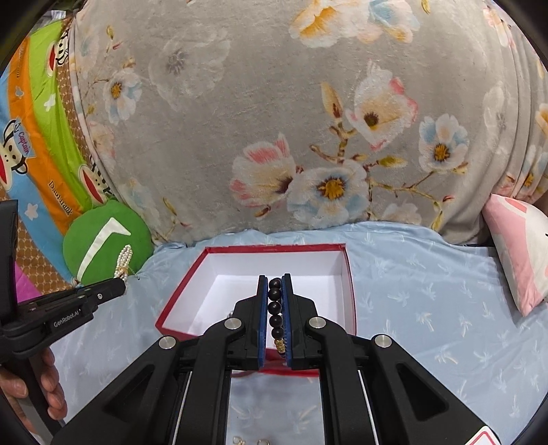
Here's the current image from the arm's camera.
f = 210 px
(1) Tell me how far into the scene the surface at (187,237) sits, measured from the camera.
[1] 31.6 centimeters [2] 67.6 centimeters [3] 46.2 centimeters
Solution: [2] 67.6 centimeters
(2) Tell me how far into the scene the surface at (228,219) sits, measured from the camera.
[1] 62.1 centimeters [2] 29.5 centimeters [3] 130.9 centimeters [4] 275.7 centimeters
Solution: [1] 62.1 centimeters
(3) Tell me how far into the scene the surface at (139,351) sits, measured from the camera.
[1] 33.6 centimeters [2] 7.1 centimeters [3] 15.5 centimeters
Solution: [1] 33.6 centimeters
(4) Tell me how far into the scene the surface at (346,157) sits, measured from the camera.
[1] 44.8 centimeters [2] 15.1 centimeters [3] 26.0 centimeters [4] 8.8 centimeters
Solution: [1] 44.8 centimeters
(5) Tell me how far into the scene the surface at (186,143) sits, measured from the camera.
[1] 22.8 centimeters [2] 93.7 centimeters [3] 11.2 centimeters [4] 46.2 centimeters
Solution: [4] 46.2 centimeters
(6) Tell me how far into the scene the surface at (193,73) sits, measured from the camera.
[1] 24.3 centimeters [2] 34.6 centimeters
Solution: [2] 34.6 centimeters
